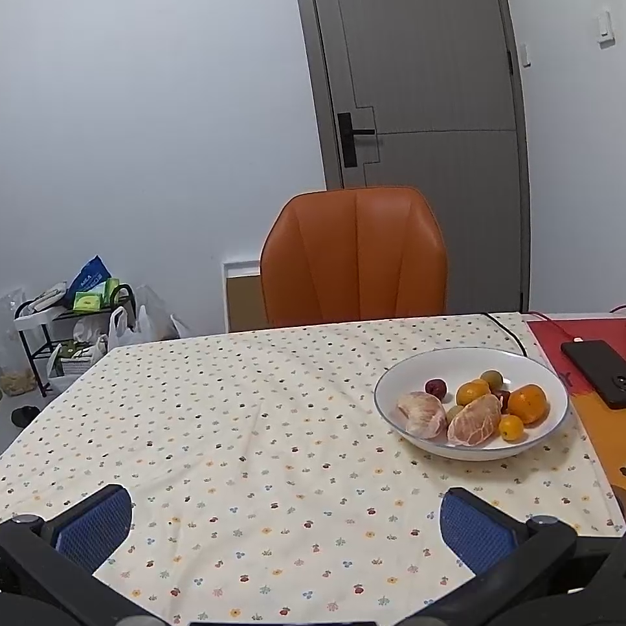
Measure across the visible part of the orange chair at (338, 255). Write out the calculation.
True span ≈ 47.2 cm
Edge pixels: (259, 262), (446, 247)
Span in pixels = √((446 - 259)² + (262 - 247)²) = 188 px
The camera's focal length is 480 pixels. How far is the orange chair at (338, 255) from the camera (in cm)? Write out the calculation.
Distance = focal length · true span / span in pixels = 480 · 47.2 / 188 = 120.5 cm
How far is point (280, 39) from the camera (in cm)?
170.0
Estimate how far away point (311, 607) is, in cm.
32.5
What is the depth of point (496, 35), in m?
1.526
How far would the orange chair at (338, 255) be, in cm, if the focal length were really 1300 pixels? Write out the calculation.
Distance = focal length · true span / span in pixels = 1300 · 47.2 / 188 = 326.4 cm
